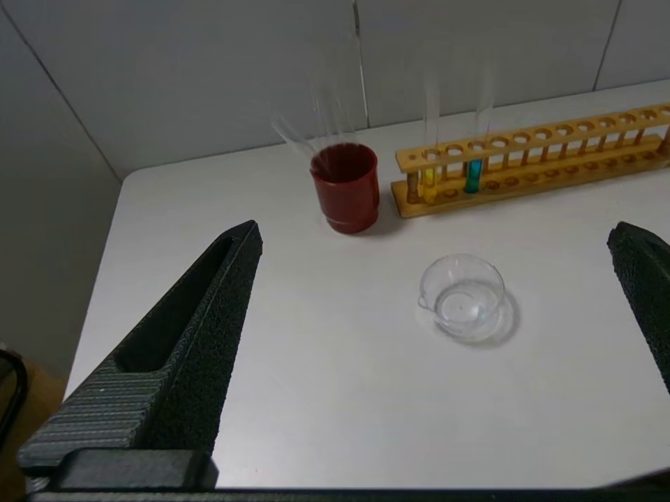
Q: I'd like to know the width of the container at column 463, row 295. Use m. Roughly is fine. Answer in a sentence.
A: To grasp the container at column 463, row 295, the gripper must open about 0.09m.
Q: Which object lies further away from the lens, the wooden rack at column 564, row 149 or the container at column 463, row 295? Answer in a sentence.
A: Comparing how far the wooden rack at column 564, row 149 and the container at column 463, row 295 are from the camera, the farther is the wooden rack.
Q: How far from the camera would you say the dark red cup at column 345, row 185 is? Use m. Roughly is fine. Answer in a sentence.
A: Along the camera's viewing axis, the dark red cup at column 345, row 185 is 0.51m out.
